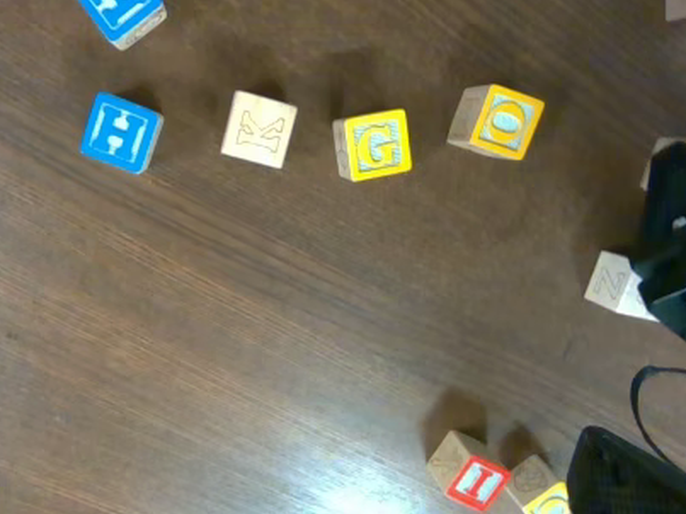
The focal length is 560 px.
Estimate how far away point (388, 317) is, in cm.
32.6
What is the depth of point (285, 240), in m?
0.310
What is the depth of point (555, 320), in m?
0.336
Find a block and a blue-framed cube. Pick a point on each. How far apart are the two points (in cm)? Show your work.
Block: pixel (497, 114), depth: about 27.1 cm
Blue-framed cube: pixel (123, 123), depth: about 25.9 cm
Offset in the image plane: about 18.1 cm
Depth offset = 27.1 - 25.9 = 1.2 cm
Total distance = sqrt(offset in the image plane^2 + depth offset^2) = sqrt(18.1^2 + 1.2^2) = 18.1 cm
